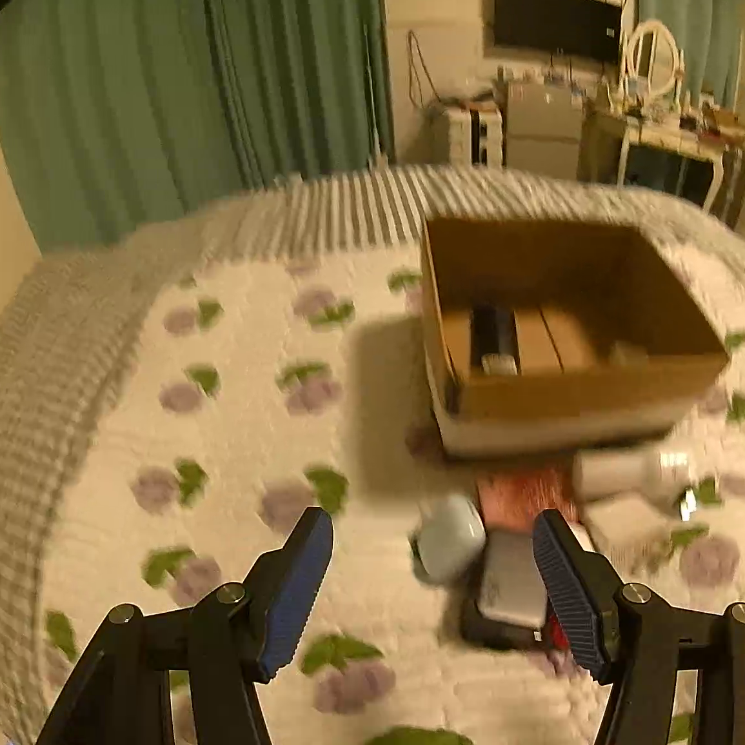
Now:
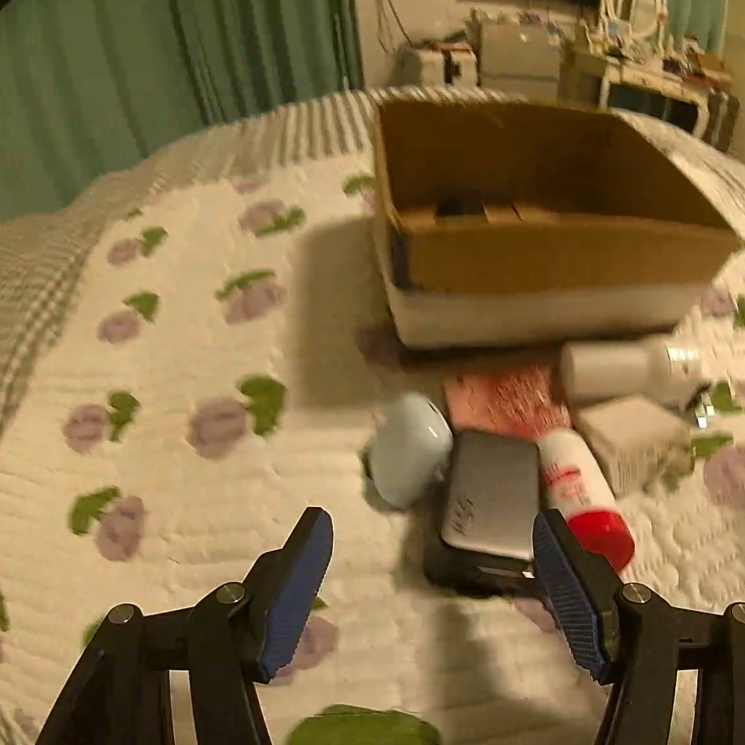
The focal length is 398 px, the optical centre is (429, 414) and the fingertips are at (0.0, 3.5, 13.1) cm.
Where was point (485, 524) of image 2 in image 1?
[508, 597]
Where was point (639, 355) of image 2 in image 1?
[636, 461]
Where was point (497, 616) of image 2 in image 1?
[515, 666]
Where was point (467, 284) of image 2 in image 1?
[501, 411]
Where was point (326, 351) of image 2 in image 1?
[379, 447]
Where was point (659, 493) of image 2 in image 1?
[643, 575]
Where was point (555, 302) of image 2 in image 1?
[569, 421]
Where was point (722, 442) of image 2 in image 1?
[698, 533]
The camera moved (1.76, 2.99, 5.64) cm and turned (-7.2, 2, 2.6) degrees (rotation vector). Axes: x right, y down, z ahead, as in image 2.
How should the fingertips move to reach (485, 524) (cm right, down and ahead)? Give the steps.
Match in image 1: (508, 597)
Lens distortion: too large to triangulate
Depth by eye ≈ 14.8 cm
Right of the camera = (x - centre x) * depth / focal length = (485 - 429) * 14.8 / 398 = 2.1 cm
Down from the camera = (y - centre y) * depth / focal length = (524 - 414) * 14.8 / 398 = 4.1 cm
Offset = (right, down, depth) - fingertips = (2.1, 4.1, 14.8) - (0.0, 3.5, 13.1) = (2.1, 0.6, 1.7) cm
Would the fingertips close on that exact spot? maybe
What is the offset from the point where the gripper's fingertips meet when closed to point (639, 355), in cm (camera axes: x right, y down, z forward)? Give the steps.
Match in image 1: (636, 461)
Lens distortion: too large to triangulate
Depth by eye ≈ 21.0 cm
Right of the camera ≈ 12.4 cm
Down from the camera ≈ -3.5 cm
Offset = (right, down, depth) - fingertips = (12.4, -3.5, 21.0) - (0.0, 3.5, 13.1) = (12.4, -7.0, 7.9) cm
Would the fingertips close on that exact spot? no
